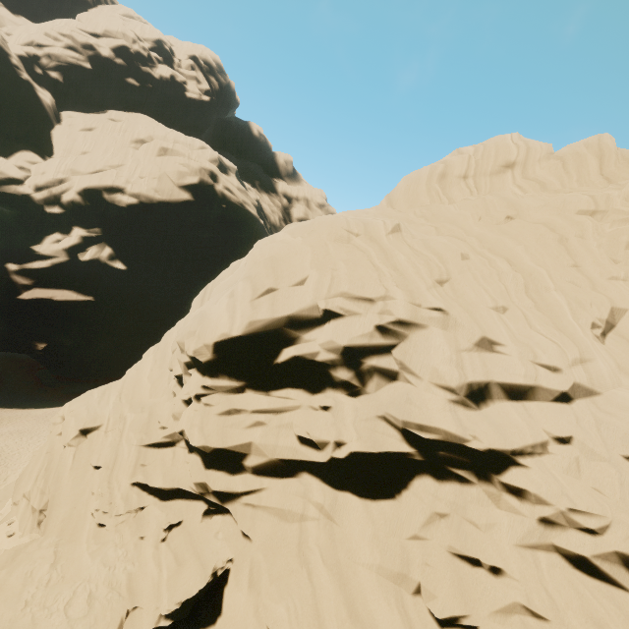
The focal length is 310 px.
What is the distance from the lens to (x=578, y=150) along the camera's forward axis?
20969mm

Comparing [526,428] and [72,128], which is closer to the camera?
[526,428]

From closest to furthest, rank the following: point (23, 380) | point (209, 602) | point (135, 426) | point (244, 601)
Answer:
point (244, 601), point (209, 602), point (135, 426), point (23, 380)

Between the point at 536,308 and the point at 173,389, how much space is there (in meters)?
18.7

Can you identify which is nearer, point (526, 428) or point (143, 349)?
point (526, 428)

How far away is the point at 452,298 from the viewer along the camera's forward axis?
12.3 m

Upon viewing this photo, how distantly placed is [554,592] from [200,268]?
5242 centimetres

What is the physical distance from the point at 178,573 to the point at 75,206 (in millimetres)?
47370

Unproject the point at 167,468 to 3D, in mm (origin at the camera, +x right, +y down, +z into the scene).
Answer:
(-7263, 7603, 15547)

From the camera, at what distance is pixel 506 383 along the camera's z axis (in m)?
10.9

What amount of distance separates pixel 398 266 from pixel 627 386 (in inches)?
359

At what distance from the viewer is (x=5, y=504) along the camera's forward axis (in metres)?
19.8

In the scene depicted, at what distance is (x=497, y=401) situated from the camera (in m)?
10.9

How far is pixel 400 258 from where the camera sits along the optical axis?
13039 mm

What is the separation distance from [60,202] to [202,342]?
43893mm

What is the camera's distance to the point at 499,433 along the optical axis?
10.0 metres

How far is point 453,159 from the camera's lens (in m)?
22.6

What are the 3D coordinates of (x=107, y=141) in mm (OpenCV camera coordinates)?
(-31184, -26148, 47406)

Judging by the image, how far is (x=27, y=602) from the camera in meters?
10.6

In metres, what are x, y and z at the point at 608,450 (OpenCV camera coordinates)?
(9.17, 4.24, 9.80)

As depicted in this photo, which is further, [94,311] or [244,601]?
[94,311]

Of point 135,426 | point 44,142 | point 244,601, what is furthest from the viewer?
point 44,142

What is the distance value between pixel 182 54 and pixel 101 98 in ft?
70.4
